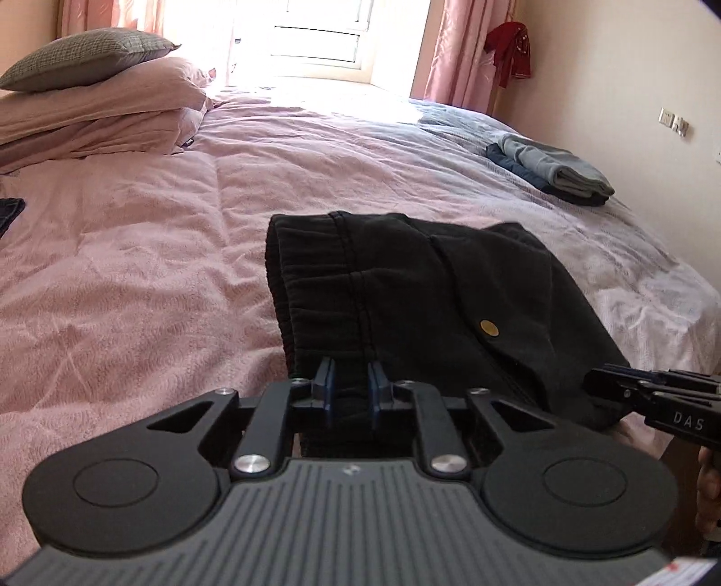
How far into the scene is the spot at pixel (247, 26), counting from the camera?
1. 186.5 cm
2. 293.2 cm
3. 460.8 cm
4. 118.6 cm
1

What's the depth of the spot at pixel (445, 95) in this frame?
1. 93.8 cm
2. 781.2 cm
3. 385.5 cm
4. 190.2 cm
4

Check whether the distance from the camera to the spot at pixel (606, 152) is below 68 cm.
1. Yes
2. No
2

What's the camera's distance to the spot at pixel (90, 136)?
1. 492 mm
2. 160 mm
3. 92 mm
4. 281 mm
1

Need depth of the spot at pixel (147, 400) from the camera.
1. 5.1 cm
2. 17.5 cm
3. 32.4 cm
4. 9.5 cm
2

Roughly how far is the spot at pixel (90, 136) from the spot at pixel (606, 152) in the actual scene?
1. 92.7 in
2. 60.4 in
1

